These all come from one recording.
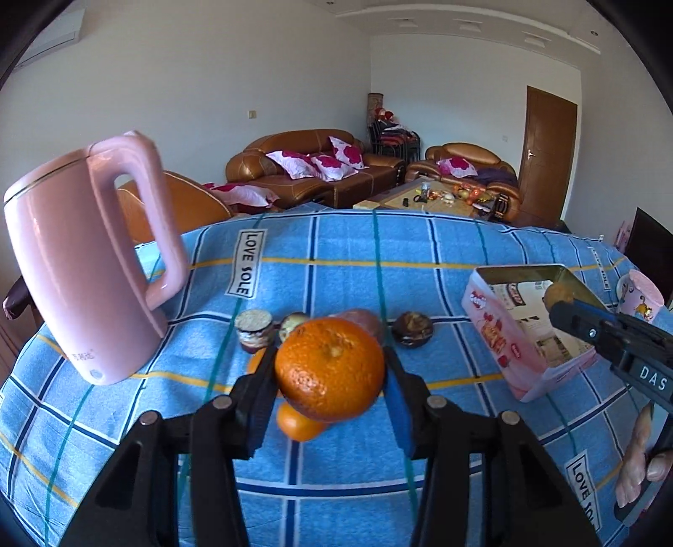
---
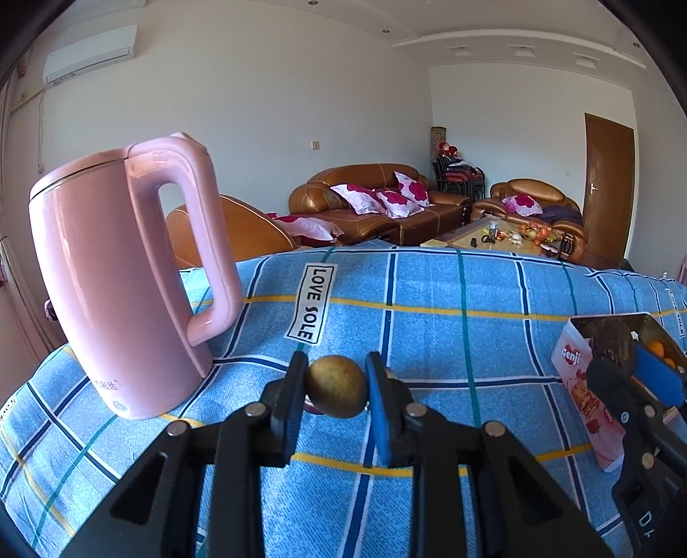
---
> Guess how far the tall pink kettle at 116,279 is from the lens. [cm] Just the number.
13.7
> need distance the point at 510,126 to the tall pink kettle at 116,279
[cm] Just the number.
453.3
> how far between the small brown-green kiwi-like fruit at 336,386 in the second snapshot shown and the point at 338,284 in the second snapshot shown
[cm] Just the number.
18.2
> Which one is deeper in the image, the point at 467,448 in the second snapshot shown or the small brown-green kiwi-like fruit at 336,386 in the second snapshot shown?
small brown-green kiwi-like fruit at 336,386 in the second snapshot shown
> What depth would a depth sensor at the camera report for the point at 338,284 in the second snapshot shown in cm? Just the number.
27.6
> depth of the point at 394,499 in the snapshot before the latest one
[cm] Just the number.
12.0
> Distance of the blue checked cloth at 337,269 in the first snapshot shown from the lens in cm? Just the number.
29.7
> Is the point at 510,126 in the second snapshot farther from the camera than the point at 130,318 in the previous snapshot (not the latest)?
Yes.
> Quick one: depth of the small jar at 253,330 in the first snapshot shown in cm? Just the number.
21.1
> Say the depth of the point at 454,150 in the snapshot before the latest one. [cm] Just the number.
300.9
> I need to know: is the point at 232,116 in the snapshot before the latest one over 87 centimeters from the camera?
Yes.
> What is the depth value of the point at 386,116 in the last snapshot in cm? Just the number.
284.2
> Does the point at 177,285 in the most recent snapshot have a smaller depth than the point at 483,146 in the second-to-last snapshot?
Yes.
